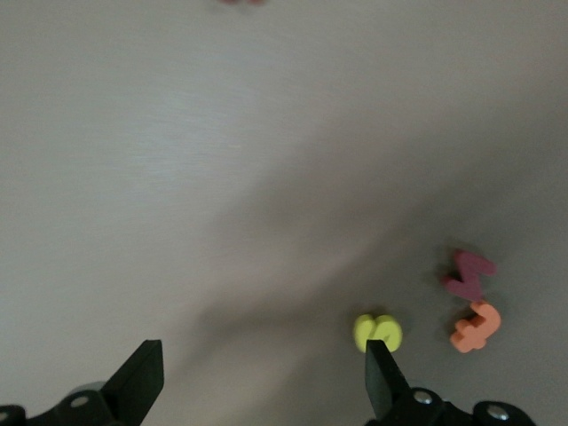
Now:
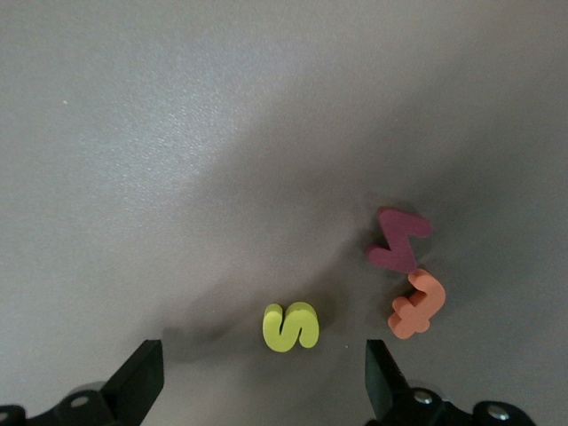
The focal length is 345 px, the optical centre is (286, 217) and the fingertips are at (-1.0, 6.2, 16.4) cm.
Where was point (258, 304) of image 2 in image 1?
[351, 313]
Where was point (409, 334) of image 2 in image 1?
[468, 349]
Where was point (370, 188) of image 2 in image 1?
[450, 234]
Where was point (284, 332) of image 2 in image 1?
[375, 337]
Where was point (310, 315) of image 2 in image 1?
[395, 326]
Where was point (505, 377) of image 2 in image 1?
[541, 389]
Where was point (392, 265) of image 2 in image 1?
[462, 294]
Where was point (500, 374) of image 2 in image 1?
[537, 387]
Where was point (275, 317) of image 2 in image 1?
[368, 325]
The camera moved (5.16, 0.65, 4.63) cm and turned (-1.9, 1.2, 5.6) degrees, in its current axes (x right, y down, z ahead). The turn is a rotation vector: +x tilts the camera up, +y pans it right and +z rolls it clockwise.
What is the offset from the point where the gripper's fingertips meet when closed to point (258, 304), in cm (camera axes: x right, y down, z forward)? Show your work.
In image 1: (351, 313)
Lens distortion: small
With the camera's turn undone = (351, 313) rotated by (1.9, -1.2, -5.6) degrees = (351, 294)
Parallax in x = 351 - 258 = 93 px
Pixels from centre = 351 - 286 = 65 px
Depth = (focal length · move right - pixels from centre · move ahead) / parallax = (345 · 5.16 - 65 · 4.63) / 93 = (1780.2 - 300.95) / 93 = 1479.25 / 93 = 15.9 cm
Right of the camera = (x - centre x) · depth / focal length = (258 - 286) · 15.9 / 345 = -1.3 cm
Down from the camera = (y - centre y) · depth / focal length = (304 - 217) · 15.9 / 345 = 4.0 cm
Offset = (right, down, depth) - fingertips = (-1.3, 4.0, 15.9) - (-1.0, 6.2, 16.4) = (-0.3, -2.2, -0.5) cm
Is that point where the fingertips would close? no
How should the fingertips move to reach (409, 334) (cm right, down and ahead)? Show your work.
In image 1: (468, 349)
Lens distortion: small
With the camera's turn undone = (468, 349) rotated by (1.9, -1.2, -5.6) degrees = (468, 317)
Parallax in x = 468 - 409 = 59 px
Pixels from centre = 468 - 286 = 182 px
Depth = (focal length · move right - pixels from centre · move ahead) / parallax = (345 · 5.16 - 182 · 4.63) / 59 = (1780.2 - 842.66) / 59 = 937.54 / 59 = 15.9 cm
Right of the camera = (x - centre x) · depth / focal length = (409 - 286) · 15.9 / 345 = 5.7 cm
Down from the camera = (y - centre y) · depth / focal length = (334 - 217) · 15.9 / 345 = 5.4 cm
Offset = (right, down, depth) - fingertips = (5.7, 5.4, 15.9) - (-1.0, 6.2, 16.4) = (6.7, -0.8, -0.5) cm
Is that point where the fingertips would close? no
